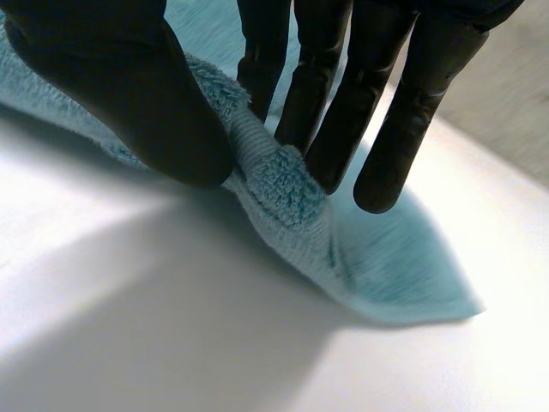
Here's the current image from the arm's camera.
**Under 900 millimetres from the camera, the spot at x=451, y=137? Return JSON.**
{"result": true}

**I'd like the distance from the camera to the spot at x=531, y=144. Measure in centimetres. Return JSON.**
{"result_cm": 52.3}

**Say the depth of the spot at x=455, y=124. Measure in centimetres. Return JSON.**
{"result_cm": 56.9}

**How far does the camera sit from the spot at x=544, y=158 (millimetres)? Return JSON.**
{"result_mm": 520}

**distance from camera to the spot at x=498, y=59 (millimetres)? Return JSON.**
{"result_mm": 510}

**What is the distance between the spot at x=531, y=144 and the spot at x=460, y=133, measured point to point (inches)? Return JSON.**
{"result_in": 4.0}

